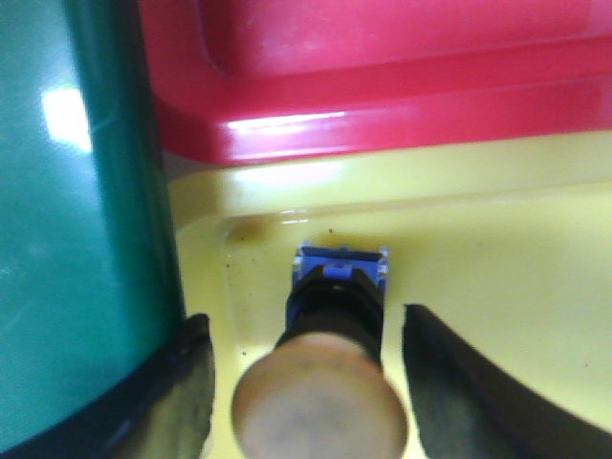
Let me know the depth of the red tray seen at [382, 86].
about 139 mm

What's the additional depth of the surface at [263, 336] compared with the button seen at [330, 382]?
about 87 mm

which is deeper the yellow tray seen at [497, 259] or the surface at [117, 393]
the yellow tray seen at [497, 259]

How far off is the surface at [273, 400] from whoever took this picture?
about 100 mm

Please determine how far apart the red tray seen at [382, 86] and the yellow tray seen at [497, 259] are.
about 75 mm

From where this photo was taken, how far away is the surface at [372, 252]?
about 156 mm

What distance separates the button seen at [330, 382] from the surface at [167, 388]?
about 34 mm

Could you estimate how far the surface at [167, 388] is from the camera?
about 81 mm

